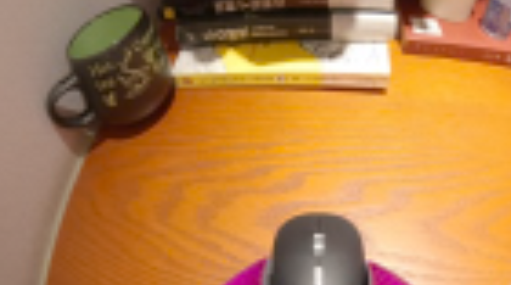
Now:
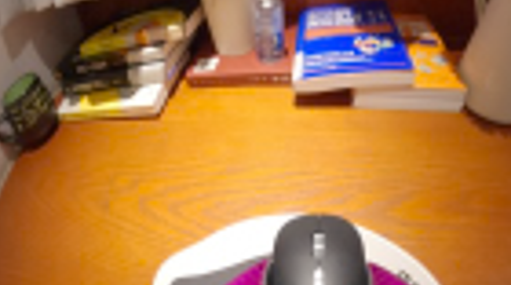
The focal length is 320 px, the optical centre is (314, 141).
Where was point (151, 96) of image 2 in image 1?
[378, 60]
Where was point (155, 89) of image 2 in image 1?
[379, 50]
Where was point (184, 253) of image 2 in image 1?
out of view
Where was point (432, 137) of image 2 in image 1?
out of view
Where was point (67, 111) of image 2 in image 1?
[194, 71]
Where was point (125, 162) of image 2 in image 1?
[365, 162]
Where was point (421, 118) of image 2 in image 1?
out of view
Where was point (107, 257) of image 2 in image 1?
out of view
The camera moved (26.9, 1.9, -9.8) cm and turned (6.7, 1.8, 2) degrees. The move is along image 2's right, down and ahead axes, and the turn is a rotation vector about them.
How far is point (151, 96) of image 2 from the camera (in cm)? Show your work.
Same point in image 1: (378, 60)
Lens distortion: too large to triangulate
Estimated depth ≈ 39.3 cm
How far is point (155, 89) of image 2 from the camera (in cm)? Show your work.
Same point in image 1: (379, 50)
Lens distortion: too large to triangulate
Estimated depth ≈ 40.1 cm
